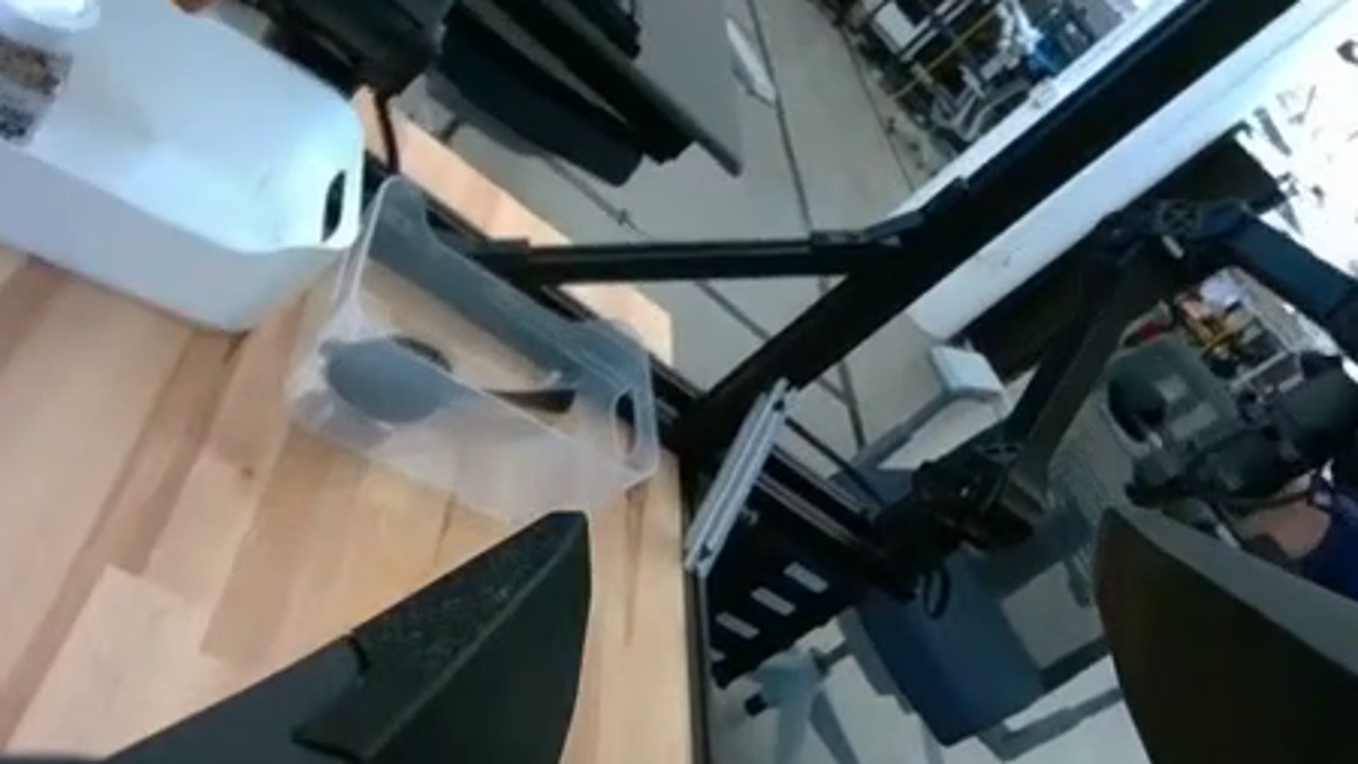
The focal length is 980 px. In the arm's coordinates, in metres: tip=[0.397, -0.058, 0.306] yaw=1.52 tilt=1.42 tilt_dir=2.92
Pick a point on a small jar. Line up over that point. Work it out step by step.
Small jar: at (16, 10)
Where the gripper would land: below the picture
Offset right in the picture ≈ -0.197 m
Offset up in the picture ≈ 0.299 m
Picture right, in the arm's axes = (cos(yaw), sin(yaw)) = (cos(1.52), sin(1.52)) = (0.051, 0.999)
Picture up, in the arm's axes = (-sin(yaw), cos(yaw)) = (-0.999, 0.051)
Move = offset right × picture right + offset up × picture up = -0.197 × (0.051, 0.999) + 0.299 × (-0.999, 0.051) = (-0.309, -0.182) m
Target = tip + move = (0.397, -0.058) + (-0.309, -0.182) = (0.088, -0.240) m
Distance to move = √((-0.309)² + (-0.182)²) = 0.359 m
Lined up before the move (within 0.02 m)? 0.359 ≥ 0.02, so no
